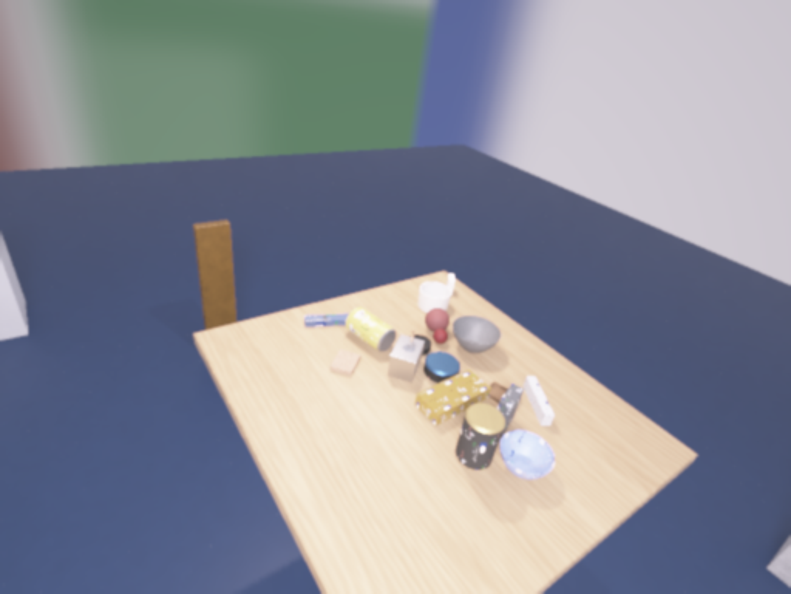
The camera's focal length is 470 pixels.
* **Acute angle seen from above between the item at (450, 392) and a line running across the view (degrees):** 37
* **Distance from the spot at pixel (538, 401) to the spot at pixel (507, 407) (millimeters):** 135
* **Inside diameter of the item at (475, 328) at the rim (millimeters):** 123
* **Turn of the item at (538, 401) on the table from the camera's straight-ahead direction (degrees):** 10
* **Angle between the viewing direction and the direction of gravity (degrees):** 58
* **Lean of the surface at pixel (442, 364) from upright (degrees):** 89
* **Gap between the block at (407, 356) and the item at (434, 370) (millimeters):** 12
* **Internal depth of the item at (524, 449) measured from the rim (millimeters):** 41
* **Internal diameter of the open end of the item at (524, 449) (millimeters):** 100
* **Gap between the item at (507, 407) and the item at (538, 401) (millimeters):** 55
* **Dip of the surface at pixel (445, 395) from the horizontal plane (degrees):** 0
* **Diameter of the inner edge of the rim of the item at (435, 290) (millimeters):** 84
